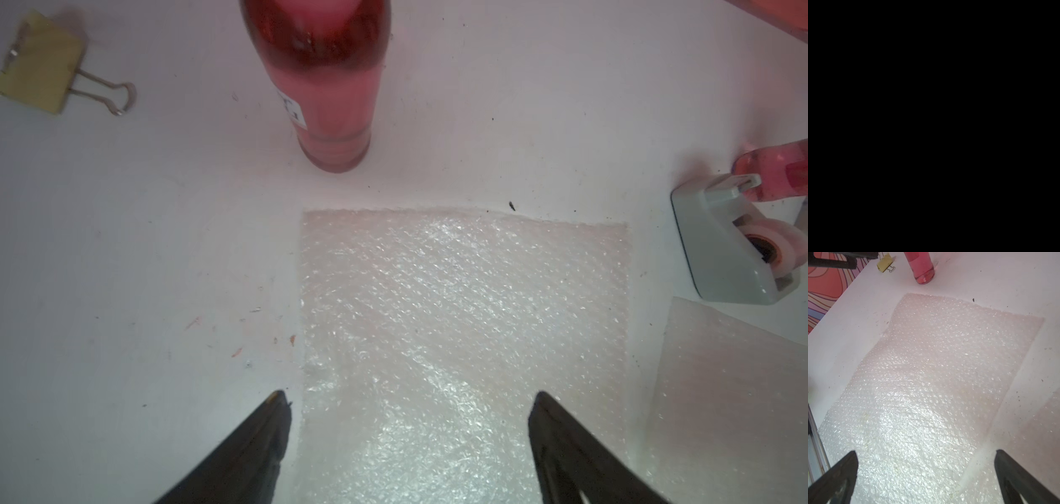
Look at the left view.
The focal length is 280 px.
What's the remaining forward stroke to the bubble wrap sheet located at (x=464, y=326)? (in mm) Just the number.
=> 127
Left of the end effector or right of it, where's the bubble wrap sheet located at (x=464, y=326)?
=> right
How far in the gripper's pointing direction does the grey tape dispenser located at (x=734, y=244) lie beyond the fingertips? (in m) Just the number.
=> 0.176
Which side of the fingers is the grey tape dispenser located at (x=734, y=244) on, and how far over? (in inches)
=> right by 12.3
